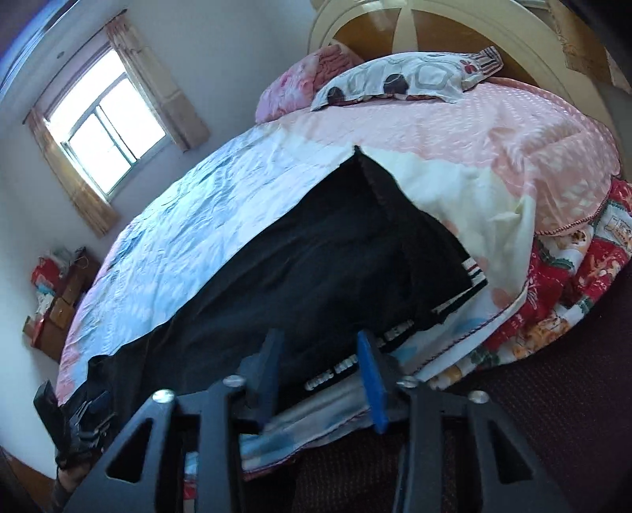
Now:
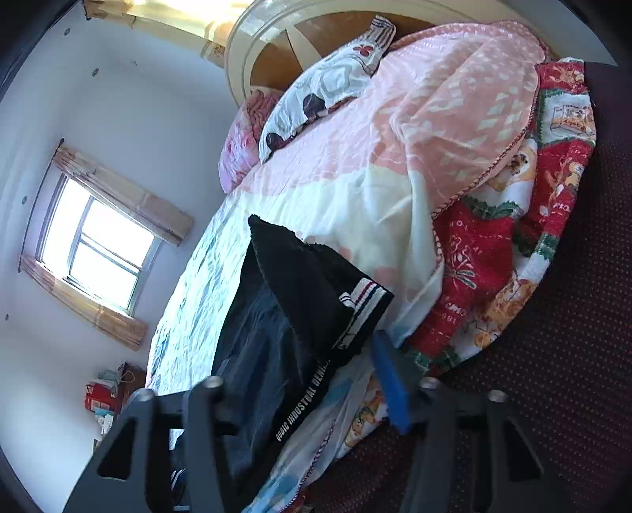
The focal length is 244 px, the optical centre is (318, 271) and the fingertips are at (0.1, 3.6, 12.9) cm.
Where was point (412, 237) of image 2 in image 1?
[516, 247]
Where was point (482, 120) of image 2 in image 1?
[567, 190]
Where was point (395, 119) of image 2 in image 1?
[518, 149]
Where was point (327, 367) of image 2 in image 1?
[412, 325]
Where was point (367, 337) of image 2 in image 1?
[451, 311]
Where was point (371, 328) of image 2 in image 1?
[458, 306]
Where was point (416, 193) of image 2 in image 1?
[529, 216]
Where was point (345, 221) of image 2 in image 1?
[454, 201]
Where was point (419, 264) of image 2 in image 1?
[518, 271]
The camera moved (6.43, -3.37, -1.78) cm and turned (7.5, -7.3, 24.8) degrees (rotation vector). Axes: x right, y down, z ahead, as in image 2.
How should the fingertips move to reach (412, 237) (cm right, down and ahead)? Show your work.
In image 1: (516, 247)
Lens distortion: too large to triangulate
Depth: about 11.6 cm
Right of the camera: about 4.8 cm
Down from the camera: about -1.7 cm
From the fingertips = (right, down, depth) - fingertips = (4.8, -1.7, 11.6) - (0.1, 3.6, 12.9) = (4.7, -5.3, -1.3) cm
Between the fingers? no
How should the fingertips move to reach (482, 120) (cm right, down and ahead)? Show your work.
In image 1: (567, 190)
Lens distortion: too large to triangulate
Depth: about 11.9 cm
Right of the camera: about 11.8 cm
Down from the camera: about -10.9 cm
From the fingertips = (right, down, depth) - fingertips = (11.8, -10.9, 11.9) - (0.1, 3.6, 12.9) = (11.7, -14.5, -1.0) cm
Between the fingers? no
